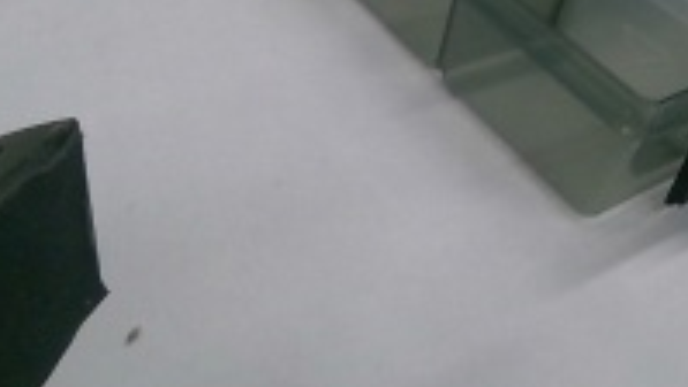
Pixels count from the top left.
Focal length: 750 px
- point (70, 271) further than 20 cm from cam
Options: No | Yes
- No
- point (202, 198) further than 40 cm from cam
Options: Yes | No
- No
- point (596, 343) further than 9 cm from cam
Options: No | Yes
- Yes
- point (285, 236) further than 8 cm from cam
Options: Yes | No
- Yes
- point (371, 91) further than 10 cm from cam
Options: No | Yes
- Yes
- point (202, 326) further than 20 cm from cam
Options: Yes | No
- No
